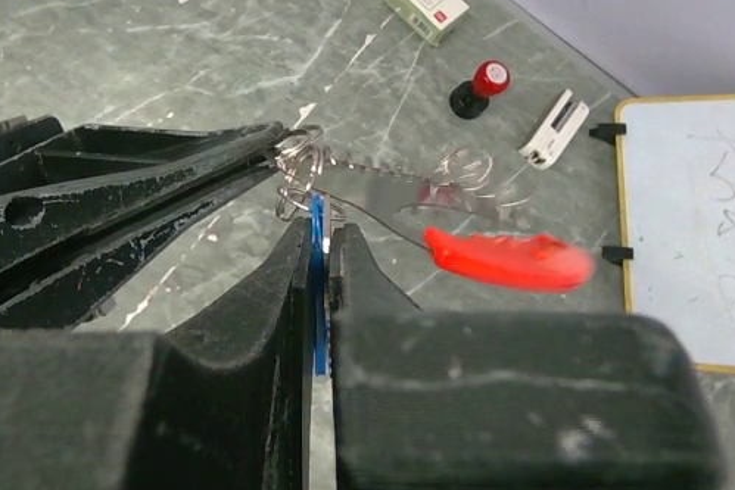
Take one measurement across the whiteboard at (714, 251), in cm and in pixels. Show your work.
True size ≈ 29.5 cm
Endpoints: (714, 97), (714, 370)
Size in the image = 370 − 97 = 273 px
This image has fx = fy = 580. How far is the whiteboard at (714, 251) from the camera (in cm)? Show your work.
Distance from the camera = focal length × true size ÷ size in the image = 580 × 29.5 ÷ 273 = 62.7 cm
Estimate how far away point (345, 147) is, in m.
0.603
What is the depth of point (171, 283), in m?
0.513
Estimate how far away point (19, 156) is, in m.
0.179
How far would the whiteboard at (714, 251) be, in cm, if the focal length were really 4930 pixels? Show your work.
Distance from the camera = focal length × true size ÷ size in the image = 4930 × 29.5 ÷ 273 = 532.7 cm
